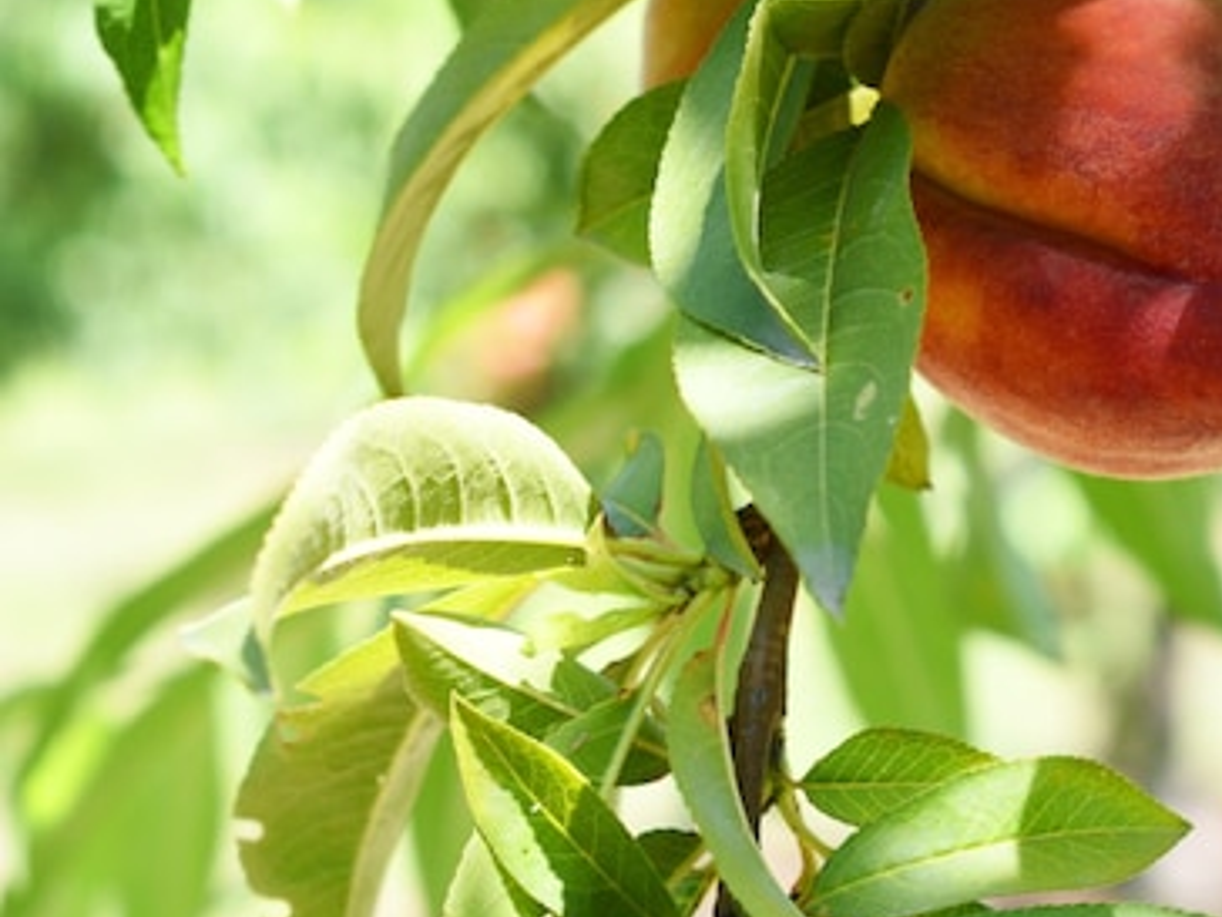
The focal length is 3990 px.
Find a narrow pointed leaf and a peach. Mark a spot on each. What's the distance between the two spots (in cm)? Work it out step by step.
Narrow pointed leaf: at (851, 344), depth ≈ 43.4 cm
Peach: at (1166, 216), depth ≈ 49.3 cm
Gap in the image plane ≈ 3.9 cm
Depth gap = 49.3 − 43.4 = 5.9 cm
Total distance = √(gap in the image plane² + depth gap²) = √(3.9² + 5.9²) = 7.1 cm
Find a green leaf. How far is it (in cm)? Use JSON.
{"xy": [515, 72], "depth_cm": 51.3}
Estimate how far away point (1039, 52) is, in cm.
49.7
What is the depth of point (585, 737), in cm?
46.7
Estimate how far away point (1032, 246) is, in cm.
49.7
